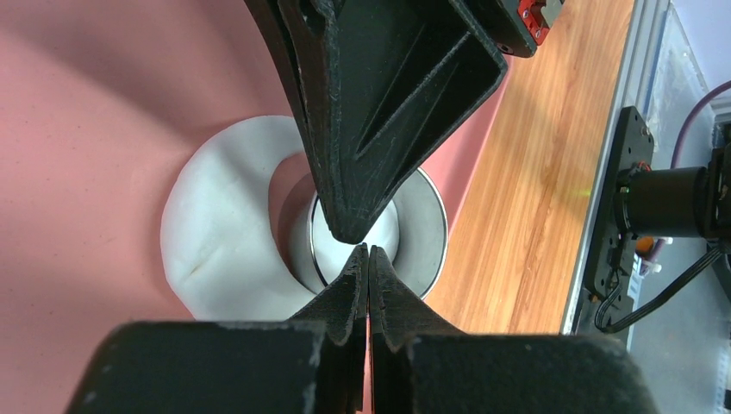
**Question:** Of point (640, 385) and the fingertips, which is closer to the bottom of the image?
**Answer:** point (640, 385)

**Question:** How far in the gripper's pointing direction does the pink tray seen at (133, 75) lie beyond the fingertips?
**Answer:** 4.0 centimetres

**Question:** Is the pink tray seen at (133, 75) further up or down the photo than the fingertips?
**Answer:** up

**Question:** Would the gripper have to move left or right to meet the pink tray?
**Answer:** left

